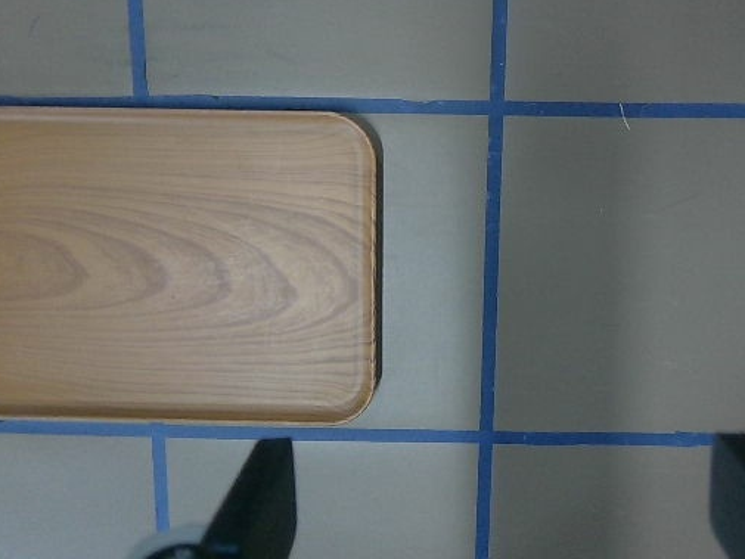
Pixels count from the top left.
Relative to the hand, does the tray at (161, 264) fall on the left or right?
left
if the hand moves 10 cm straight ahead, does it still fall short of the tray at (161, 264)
yes
